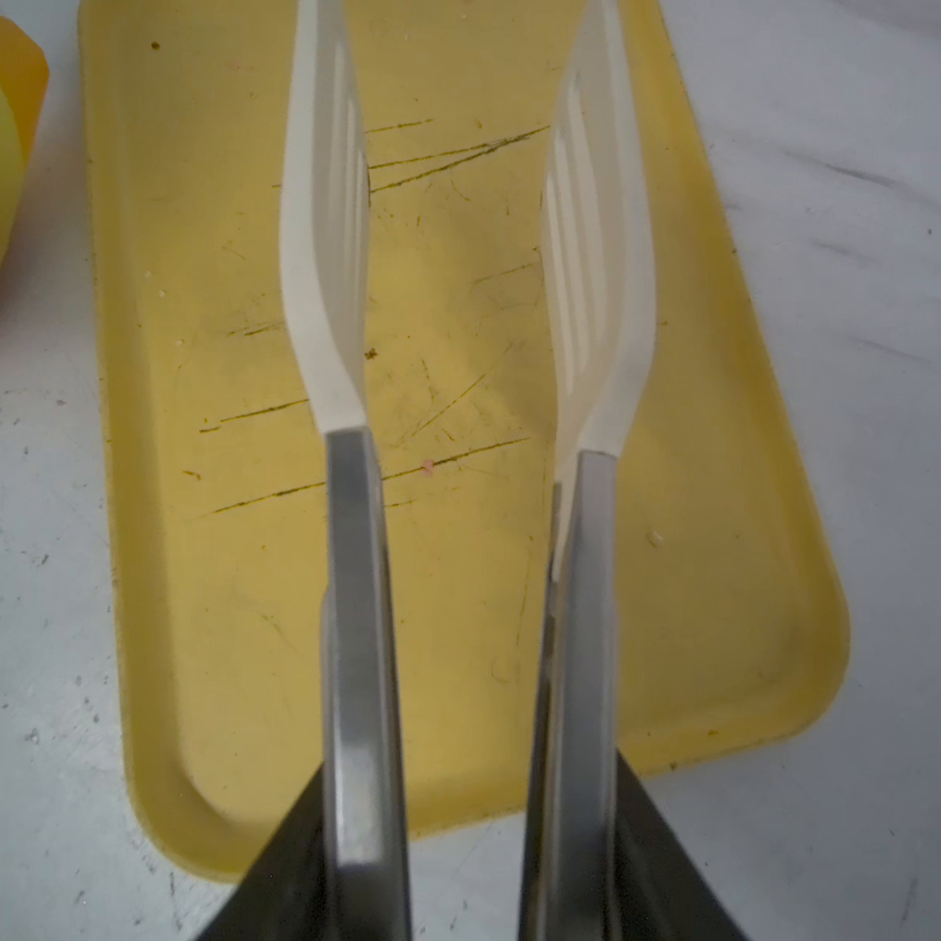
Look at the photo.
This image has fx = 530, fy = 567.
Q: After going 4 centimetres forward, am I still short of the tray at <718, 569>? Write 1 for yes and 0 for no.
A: 1
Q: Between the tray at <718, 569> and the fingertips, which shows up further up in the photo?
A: The tray at <718, 569> is further up in the photo.
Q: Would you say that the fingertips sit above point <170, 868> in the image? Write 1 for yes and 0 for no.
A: 1.
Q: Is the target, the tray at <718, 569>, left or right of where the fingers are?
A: Should be right.
